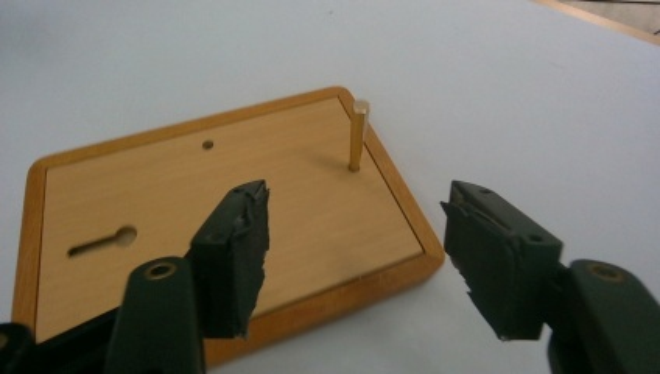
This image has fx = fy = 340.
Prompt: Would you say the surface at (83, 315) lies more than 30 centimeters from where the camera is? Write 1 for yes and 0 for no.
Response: 0

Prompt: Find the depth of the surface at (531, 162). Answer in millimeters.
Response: 205

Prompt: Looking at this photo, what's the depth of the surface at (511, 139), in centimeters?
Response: 21.4

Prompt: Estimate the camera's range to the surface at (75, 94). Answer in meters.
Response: 0.222

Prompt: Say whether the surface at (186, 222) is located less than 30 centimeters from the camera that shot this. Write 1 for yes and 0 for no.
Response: 1

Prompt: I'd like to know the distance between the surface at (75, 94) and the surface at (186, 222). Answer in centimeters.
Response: 14.6

